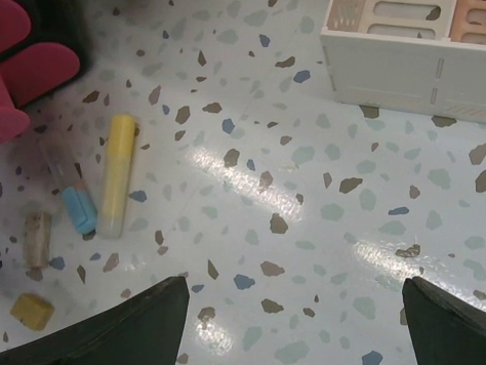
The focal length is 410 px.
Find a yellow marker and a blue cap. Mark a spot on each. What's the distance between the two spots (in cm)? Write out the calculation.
Yellow marker: pixel (121, 129), depth ≈ 37.7 cm
Blue cap: pixel (80, 206), depth ≈ 37.3 cm
Gap in the image plane ≈ 8.1 cm
Depth gap = 37.7 − 37.3 = 0.4 cm
Total distance = √(gap in the image plane² + depth gap²) = √(8.1² + 0.4²) = 8.1 cm
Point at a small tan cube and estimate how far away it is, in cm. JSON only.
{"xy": [30, 309], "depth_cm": 36.7}
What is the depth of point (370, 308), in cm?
31.6
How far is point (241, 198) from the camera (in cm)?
35.7
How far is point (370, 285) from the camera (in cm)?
31.9
